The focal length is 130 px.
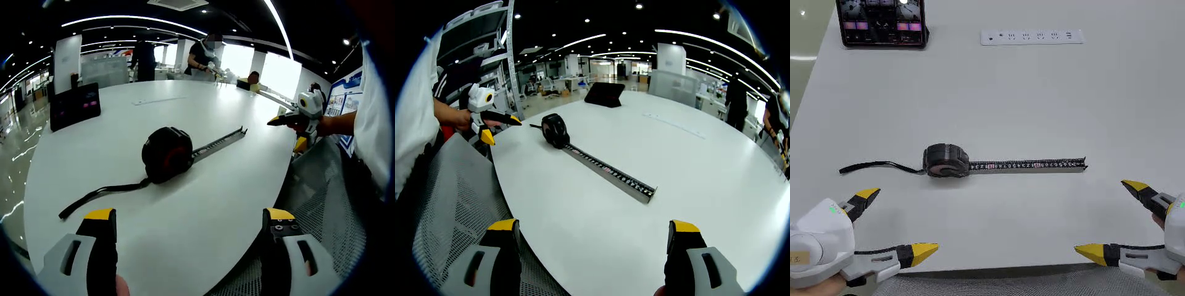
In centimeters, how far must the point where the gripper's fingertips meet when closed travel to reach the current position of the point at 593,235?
6.0

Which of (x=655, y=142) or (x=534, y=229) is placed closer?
(x=534, y=229)

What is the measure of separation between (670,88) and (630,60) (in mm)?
5607

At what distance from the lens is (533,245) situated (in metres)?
0.143

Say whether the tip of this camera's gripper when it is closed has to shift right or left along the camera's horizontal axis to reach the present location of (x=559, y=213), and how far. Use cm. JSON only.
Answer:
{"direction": "left", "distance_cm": 6.0}

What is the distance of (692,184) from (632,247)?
18.2 cm

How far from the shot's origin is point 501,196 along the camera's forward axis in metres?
0.224

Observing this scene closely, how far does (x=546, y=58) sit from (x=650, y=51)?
489.7 centimetres

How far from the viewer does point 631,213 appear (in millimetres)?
184

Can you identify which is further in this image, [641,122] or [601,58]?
[601,58]

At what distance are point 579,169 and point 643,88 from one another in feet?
17.490

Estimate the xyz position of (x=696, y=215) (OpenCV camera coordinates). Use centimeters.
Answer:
(18.1, 10.4, 15.9)

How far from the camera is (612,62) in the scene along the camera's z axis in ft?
16.436

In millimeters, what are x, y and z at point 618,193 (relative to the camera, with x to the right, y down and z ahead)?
(41, 64, 218)

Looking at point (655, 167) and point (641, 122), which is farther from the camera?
point (641, 122)

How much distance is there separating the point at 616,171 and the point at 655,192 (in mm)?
83

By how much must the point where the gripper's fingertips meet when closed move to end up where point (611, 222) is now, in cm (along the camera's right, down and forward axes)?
(2.1, 3.6, 5.0)

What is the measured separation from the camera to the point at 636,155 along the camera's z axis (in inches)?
11.77

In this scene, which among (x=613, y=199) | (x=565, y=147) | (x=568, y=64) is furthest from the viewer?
(x=568, y=64)

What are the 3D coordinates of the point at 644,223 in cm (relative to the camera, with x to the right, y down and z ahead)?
(7.6, 10.1, 16.8)

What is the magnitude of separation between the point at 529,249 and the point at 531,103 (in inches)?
177.71

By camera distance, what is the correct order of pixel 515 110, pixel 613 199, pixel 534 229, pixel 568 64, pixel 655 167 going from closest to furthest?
1. pixel 534 229
2. pixel 613 199
3. pixel 655 167
4. pixel 515 110
5. pixel 568 64

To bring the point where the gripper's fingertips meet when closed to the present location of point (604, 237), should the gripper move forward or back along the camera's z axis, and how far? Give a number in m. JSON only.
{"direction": "forward", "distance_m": 0.031}

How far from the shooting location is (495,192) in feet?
0.760

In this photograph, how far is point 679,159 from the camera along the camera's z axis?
10.98 inches

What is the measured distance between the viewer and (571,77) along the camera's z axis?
4.405 m

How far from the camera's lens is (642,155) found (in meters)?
0.296
